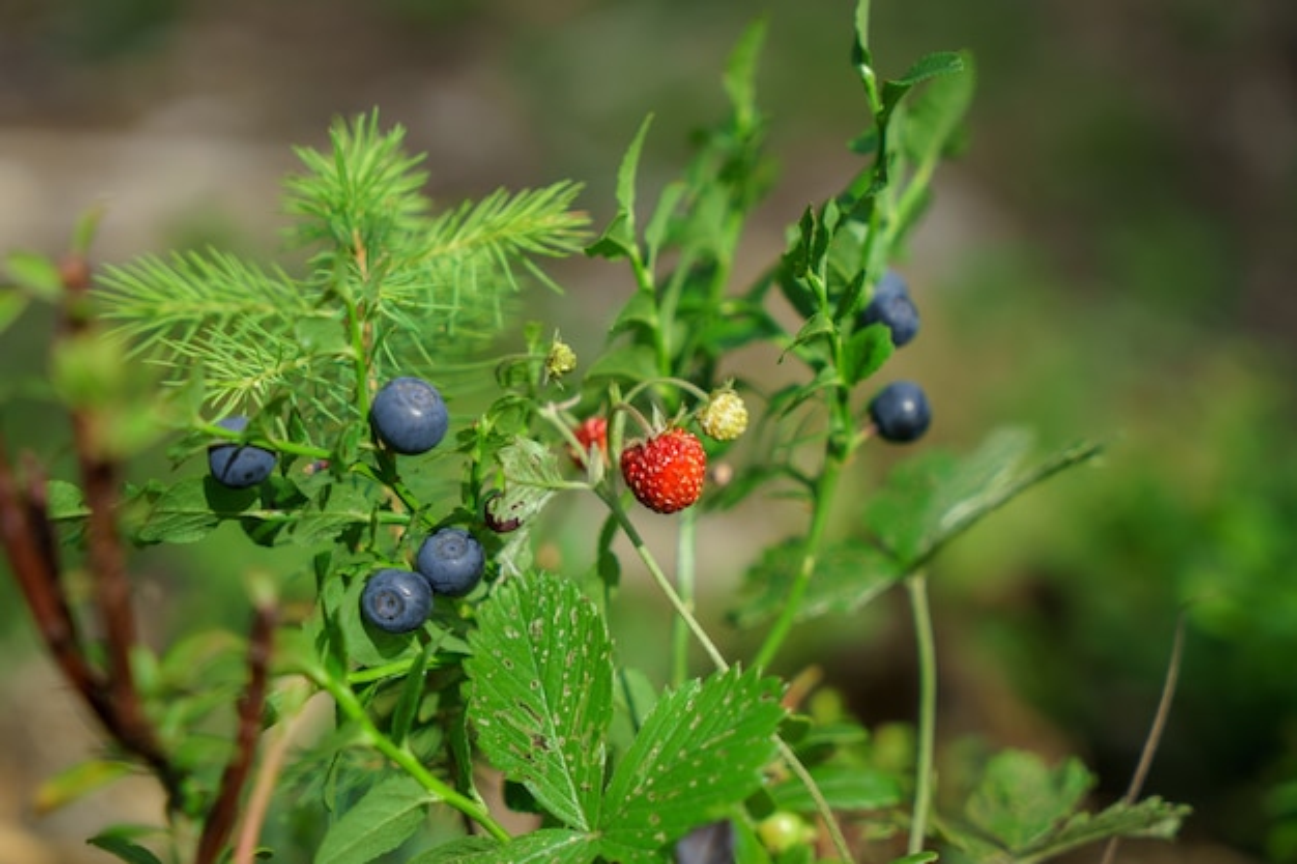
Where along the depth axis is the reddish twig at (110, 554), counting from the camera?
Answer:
~19.4cm.
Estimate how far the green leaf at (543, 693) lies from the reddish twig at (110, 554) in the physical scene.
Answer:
~6.4cm.
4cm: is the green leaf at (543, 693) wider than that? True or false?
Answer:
False.
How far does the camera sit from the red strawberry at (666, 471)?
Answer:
~24.2cm.
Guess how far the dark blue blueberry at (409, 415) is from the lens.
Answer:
~23.0cm.
